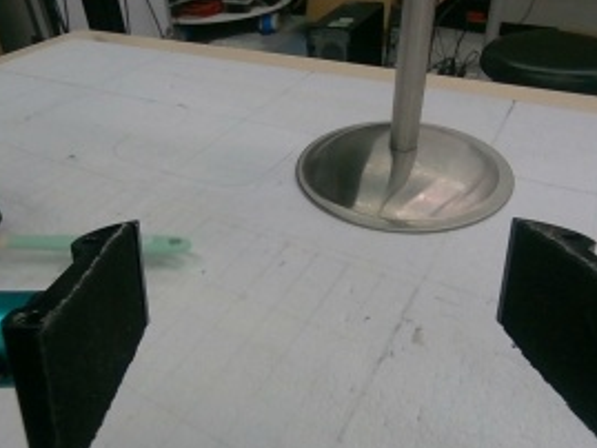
farther from camera (the spatula at pixel 165,245 vs the spot at 3,43) ... spot at 3,43
camera-to-spot at 578,21 distance (centimetres) ... 176.0
distance between the spot at 3,43 and the spatula at pixel 165,245 (centimetres) ... 244.7
